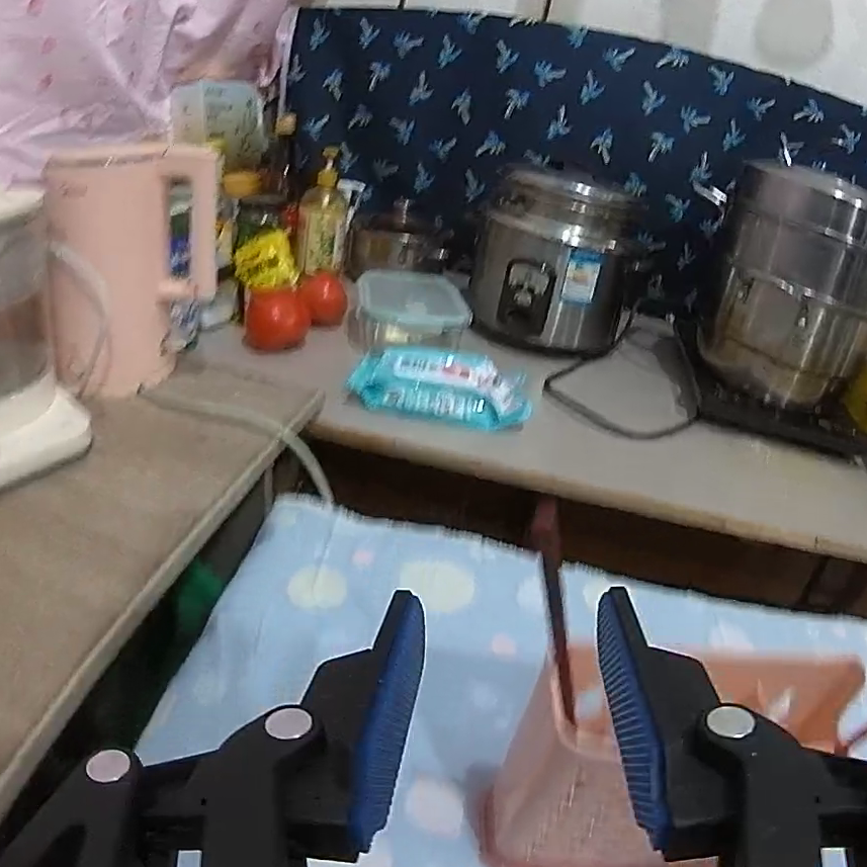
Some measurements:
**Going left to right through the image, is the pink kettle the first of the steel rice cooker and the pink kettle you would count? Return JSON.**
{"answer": "yes"}

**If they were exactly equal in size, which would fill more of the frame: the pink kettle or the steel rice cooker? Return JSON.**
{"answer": "the pink kettle"}

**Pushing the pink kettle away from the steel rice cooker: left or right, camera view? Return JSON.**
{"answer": "left"}

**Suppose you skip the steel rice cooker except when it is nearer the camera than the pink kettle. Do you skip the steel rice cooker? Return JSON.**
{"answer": "yes"}

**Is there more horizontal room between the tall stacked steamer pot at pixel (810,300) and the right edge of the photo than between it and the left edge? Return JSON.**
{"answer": "no"}

